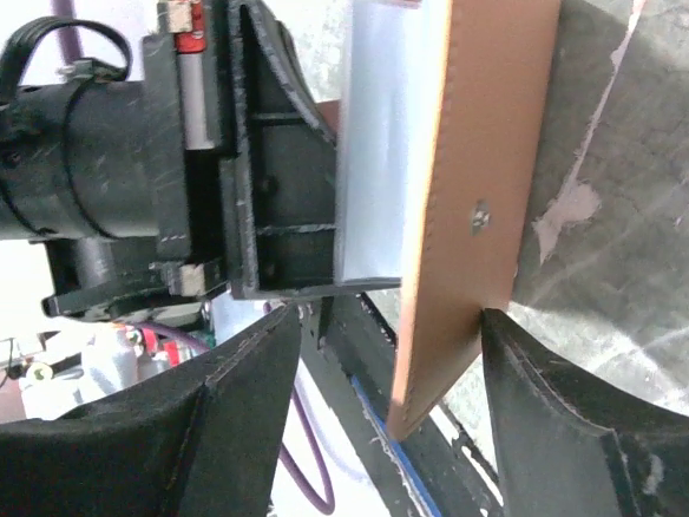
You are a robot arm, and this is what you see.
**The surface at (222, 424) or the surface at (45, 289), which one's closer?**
The surface at (222, 424).

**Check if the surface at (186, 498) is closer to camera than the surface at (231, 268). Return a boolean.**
True

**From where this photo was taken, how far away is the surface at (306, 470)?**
48.4 cm.

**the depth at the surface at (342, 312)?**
33.6 cm.

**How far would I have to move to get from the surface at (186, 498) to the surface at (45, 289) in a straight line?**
31.0 cm.

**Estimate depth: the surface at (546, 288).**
16.5 cm.

